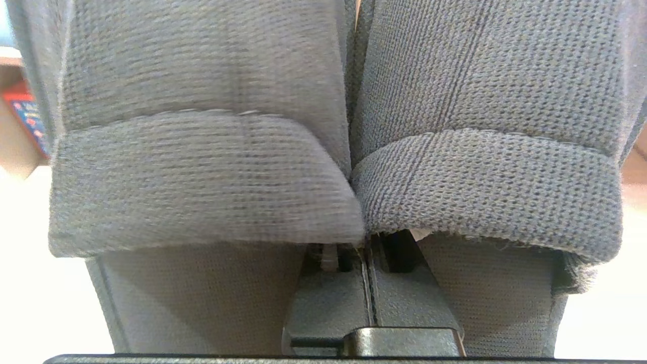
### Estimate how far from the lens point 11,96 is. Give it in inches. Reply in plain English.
In camera coordinates, point 11,96 has a depth of 28.5 in.

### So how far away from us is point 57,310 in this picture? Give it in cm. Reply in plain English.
The z-distance from the camera to point 57,310 is 68.2 cm.

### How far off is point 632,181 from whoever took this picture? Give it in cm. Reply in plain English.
The camera is separated from point 632,181 by 110.8 cm.

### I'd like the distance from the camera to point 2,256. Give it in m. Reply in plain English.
Point 2,256 is at a depth of 0.745 m.

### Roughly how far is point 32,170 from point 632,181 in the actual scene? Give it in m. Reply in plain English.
The actual distance between point 32,170 and point 632,181 is close to 1.822 m.

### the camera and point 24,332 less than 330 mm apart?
nope

